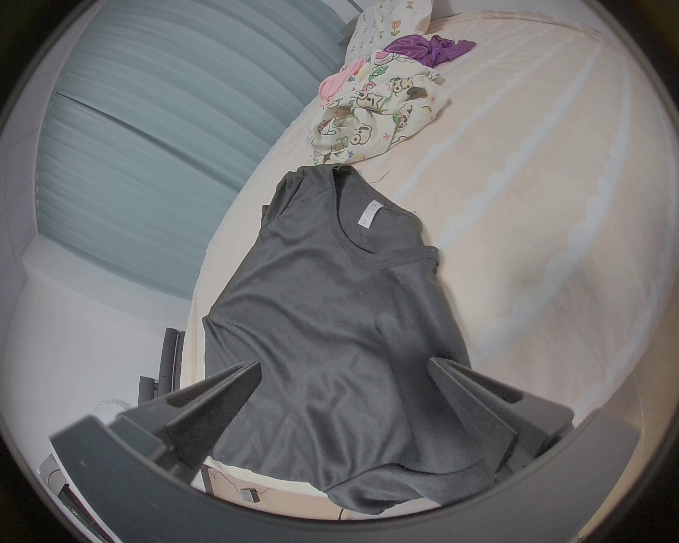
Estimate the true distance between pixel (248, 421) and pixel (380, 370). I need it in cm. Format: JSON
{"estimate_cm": 23}
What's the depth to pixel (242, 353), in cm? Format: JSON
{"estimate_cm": 27}
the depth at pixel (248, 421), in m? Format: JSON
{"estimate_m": 0.20}
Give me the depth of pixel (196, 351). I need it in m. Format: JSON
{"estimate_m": 0.55}
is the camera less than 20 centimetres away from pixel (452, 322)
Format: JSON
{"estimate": true}
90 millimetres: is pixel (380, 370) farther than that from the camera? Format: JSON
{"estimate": true}
